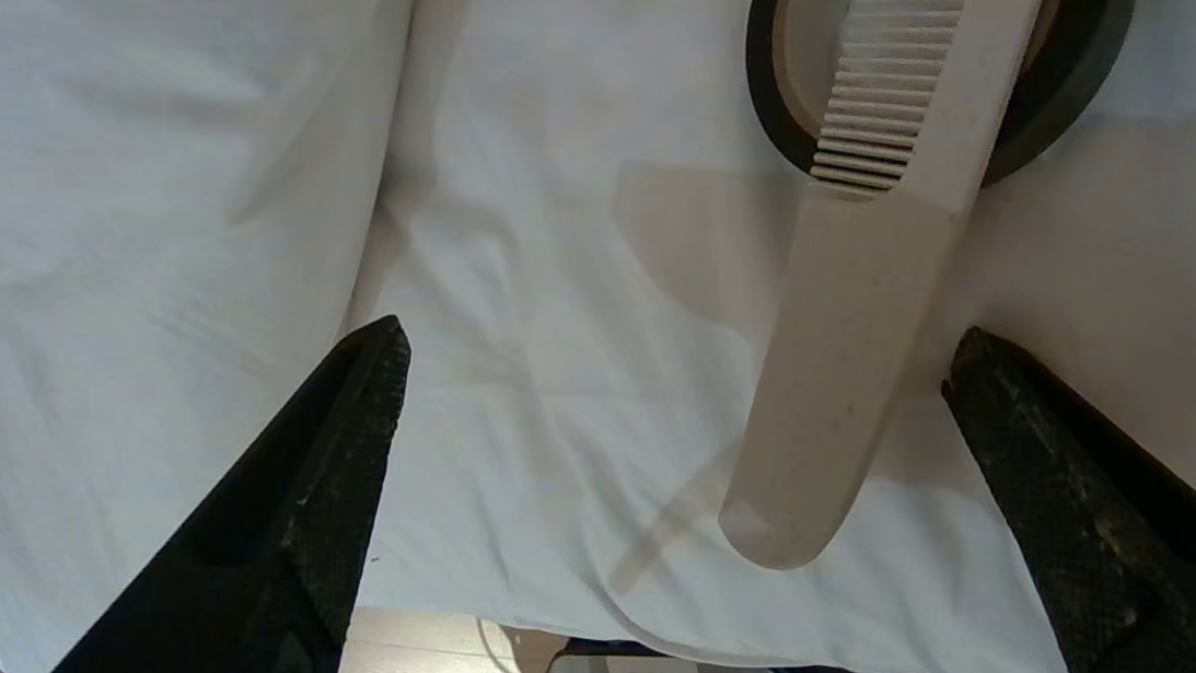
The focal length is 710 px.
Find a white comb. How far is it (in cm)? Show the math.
Pixel: (930, 36)
Edges: (793, 240), (936, 286)
Apparent span = √((936 - 793)² + (286 - 240)²) = 150 px
True span ≈ 2.4 cm
Depth = focal length × true span / apparent span = 710 × 2.4 / 150 = 11.4 cm
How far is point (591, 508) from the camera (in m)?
0.20
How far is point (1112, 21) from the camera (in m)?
0.10
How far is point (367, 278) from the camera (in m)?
0.23
